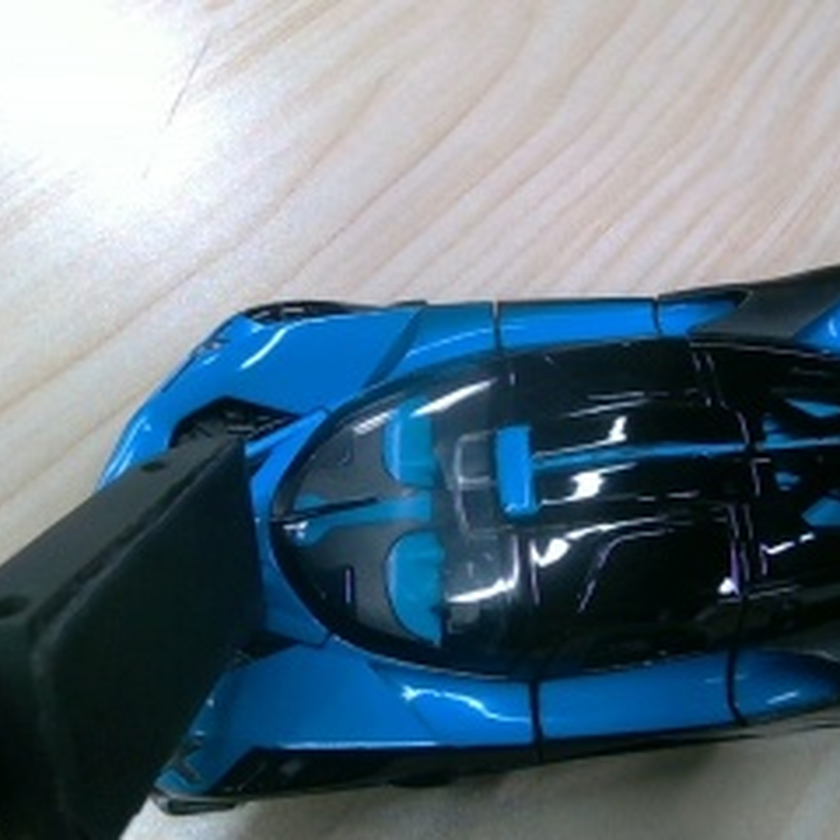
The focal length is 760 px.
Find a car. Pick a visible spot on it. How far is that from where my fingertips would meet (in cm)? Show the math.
Where the fingertips would meet: pixel (597, 463), depth: about 11.2 cm
Car: pixel (607, 498), depth: about 8.8 cm
Forward = object depth - fingertip depth = 8.8 - 11.2 = -2.4 cm
Right of the fingertips: about -0.1 cm
Down from the fingertips: about 0.3 cm
Distance = sqrt(forward^2 + right^2 + down^2) = sqrt((-2.4)^2 + (-0.1)^2 + 0.3^2) = 2.4 cm
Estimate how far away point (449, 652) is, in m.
0.089
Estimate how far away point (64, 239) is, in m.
0.145
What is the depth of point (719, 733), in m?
0.090
